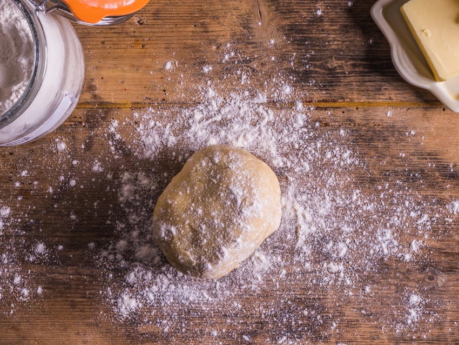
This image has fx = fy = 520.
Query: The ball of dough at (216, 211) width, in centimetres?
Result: 9.7 centimetres
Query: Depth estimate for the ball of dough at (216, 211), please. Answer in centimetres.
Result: 37.2 centimetres
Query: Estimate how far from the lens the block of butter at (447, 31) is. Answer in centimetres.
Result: 39.7 centimetres
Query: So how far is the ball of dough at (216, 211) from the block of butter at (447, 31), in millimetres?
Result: 222 millimetres
